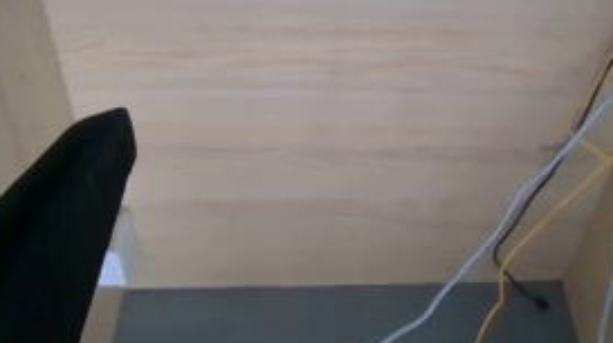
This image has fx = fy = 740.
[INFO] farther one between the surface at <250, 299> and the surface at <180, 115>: the surface at <250, 299>
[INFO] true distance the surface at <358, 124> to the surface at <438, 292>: 14.7 inches
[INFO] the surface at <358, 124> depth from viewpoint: 38.4 inches
